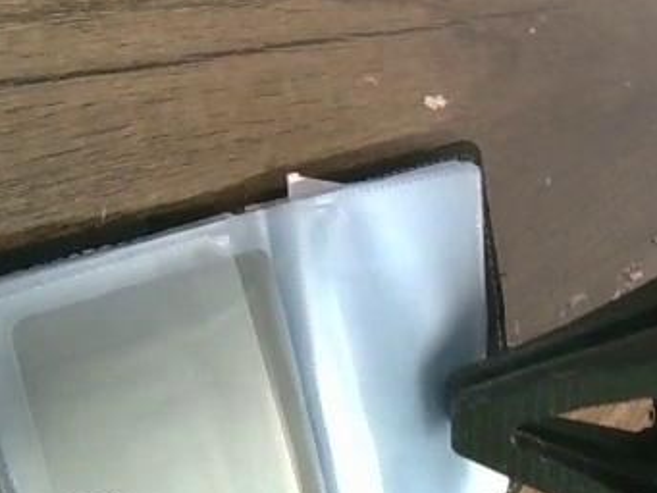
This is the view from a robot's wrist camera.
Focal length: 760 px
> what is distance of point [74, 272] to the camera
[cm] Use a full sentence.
In this image, the depth of point [74, 272] is roughly 12.3cm.
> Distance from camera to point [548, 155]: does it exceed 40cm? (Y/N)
N
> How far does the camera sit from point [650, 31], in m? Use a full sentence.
Relative to the camera, point [650, 31] sits at a depth of 0.308m.
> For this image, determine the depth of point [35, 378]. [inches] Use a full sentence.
The distance from the camera to point [35, 378] is 4.6in.
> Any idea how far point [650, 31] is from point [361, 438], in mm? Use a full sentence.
The 3D distance between point [650, 31] and point [361, 438] comes to 234mm.
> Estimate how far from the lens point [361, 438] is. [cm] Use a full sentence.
The camera sees point [361, 438] at a depth of 16.6cm.
